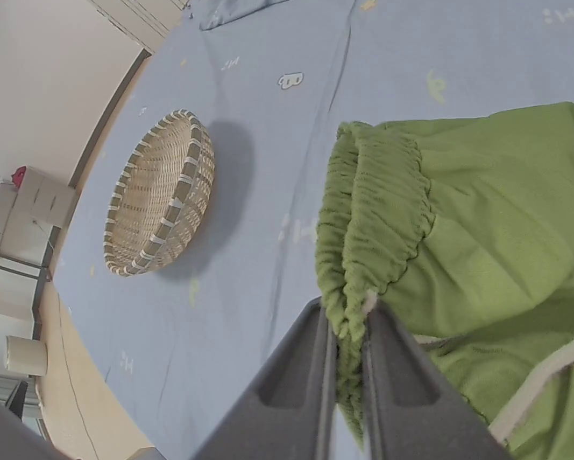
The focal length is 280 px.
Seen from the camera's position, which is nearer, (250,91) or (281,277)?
(281,277)

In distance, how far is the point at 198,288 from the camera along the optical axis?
1.354 feet

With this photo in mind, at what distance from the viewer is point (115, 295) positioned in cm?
57.0

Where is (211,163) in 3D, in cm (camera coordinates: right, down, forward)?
(-11.4, -9.3, 40.5)

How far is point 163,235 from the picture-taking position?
1.178 feet

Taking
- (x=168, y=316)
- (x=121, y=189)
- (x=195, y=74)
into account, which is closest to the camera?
(x=168, y=316)

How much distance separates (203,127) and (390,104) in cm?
27.7

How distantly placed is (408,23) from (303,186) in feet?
0.920

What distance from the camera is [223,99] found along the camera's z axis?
513 millimetres

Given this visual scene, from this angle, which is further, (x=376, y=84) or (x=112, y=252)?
(x=112, y=252)

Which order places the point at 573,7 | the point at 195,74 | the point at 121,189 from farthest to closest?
the point at 195,74, the point at 121,189, the point at 573,7

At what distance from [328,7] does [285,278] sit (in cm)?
48.0

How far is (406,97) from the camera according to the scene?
0.281 metres

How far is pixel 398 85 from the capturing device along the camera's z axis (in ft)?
0.953

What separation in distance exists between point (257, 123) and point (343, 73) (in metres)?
0.159

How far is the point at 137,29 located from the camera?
1.608 meters

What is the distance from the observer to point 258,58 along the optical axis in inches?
19.29

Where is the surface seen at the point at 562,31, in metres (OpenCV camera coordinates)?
(0.315, -0.212, 0.165)

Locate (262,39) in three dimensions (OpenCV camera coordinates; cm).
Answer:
(-6.7, -39.6, 50.8)

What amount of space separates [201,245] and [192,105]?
347 millimetres

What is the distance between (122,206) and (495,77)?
0.640 meters

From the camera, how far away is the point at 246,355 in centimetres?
33.6

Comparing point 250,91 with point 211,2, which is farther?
point 211,2
